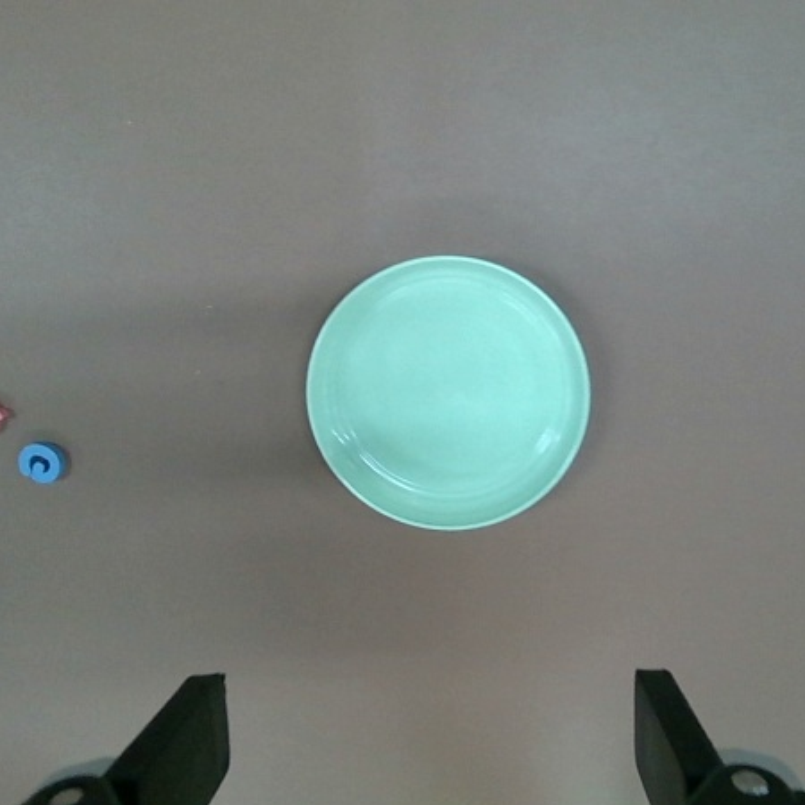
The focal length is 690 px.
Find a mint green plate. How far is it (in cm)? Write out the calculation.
Position in the image: (446, 385)
Opposite edges: (306, 392), (589, 392)
Apparent span = 589 - 306 = 283 px
True span ~ 19.9 cm
Depth = focal length * true span / apparent span = 690 * 19.9 / 283 = 48.5 cm
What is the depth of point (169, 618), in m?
0.57
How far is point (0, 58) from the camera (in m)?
0.45
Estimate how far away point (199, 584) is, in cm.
55.9
